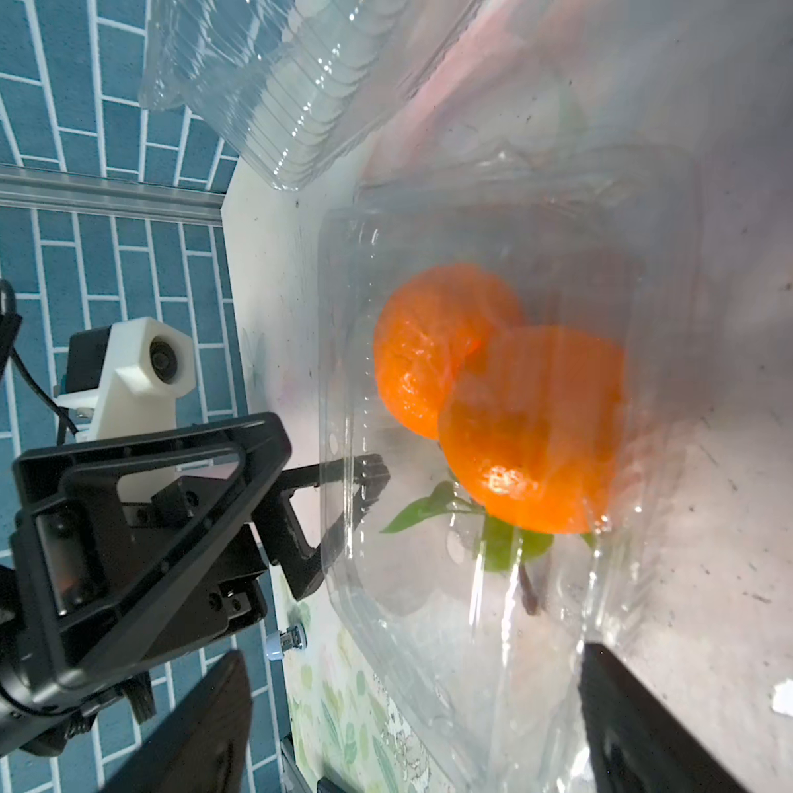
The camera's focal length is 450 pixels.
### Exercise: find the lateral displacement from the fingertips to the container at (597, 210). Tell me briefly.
Approximately 0.066 metres to the right.

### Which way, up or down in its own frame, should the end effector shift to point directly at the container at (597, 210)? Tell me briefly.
The gripper should go up.

